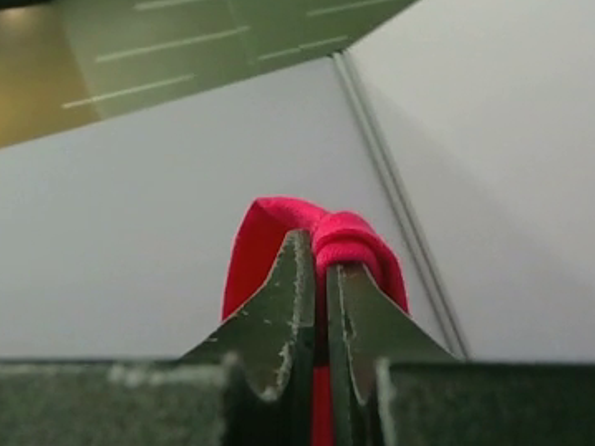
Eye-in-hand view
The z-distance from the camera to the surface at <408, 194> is 123 cm.
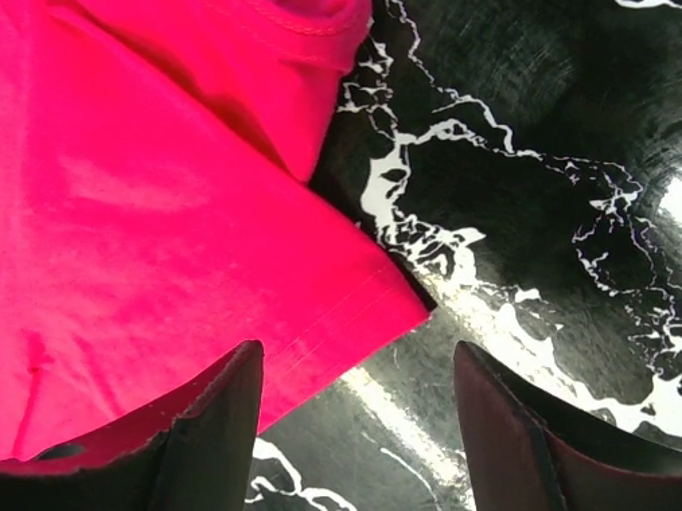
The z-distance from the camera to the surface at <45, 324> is 27 cm.
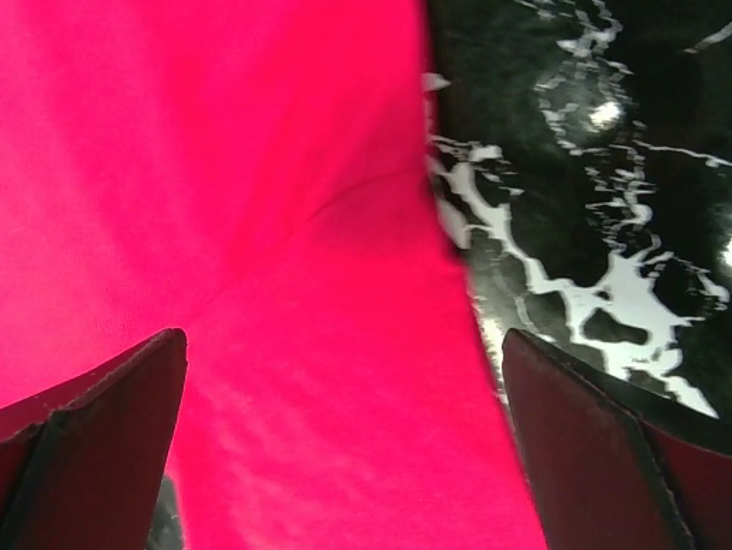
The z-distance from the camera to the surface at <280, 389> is 21 cm.
